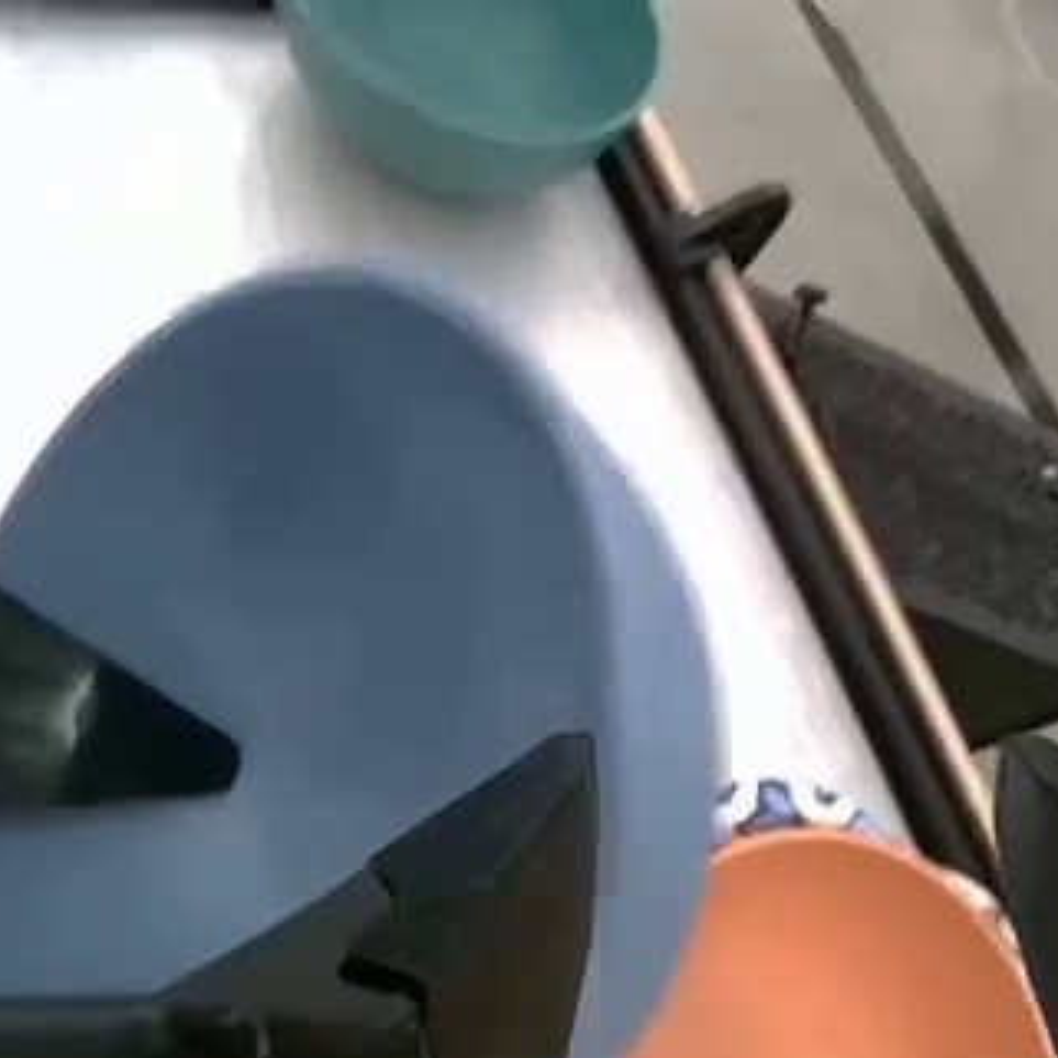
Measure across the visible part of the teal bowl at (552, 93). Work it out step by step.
Actual span ≈ 12.8 cm
Edges: (314, 100), (644, 100)
Span in the image = 644 - 314 = 330 px
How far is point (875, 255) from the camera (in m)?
1.787
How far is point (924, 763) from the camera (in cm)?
40.6
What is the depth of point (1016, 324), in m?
1.867
